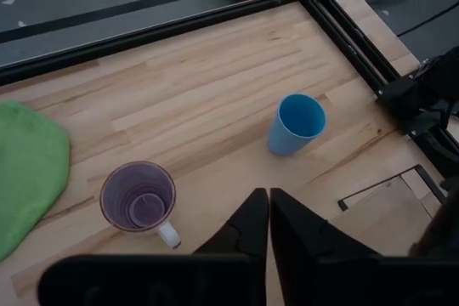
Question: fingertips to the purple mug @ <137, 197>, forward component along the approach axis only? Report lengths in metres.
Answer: Roughly 0.250m.

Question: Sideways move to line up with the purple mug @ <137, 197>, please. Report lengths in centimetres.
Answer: Left by 16.3cm.

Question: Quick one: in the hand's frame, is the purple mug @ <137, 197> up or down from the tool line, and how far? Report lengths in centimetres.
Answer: Down by 13.4cm.

